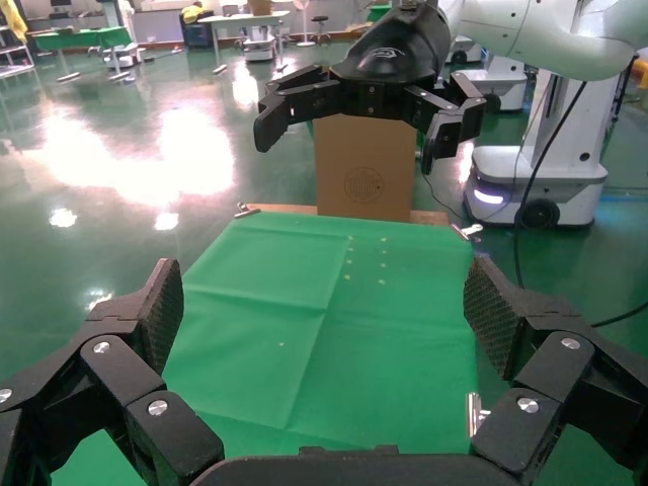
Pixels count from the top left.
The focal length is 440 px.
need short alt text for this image Robot grippers around a green-covered table in a lab
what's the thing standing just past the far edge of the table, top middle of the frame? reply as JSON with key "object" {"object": "cardboard box"}
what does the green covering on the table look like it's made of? Fabric, looks like cloth
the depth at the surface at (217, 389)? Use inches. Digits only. 27.3
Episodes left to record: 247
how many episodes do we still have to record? 247 episodes
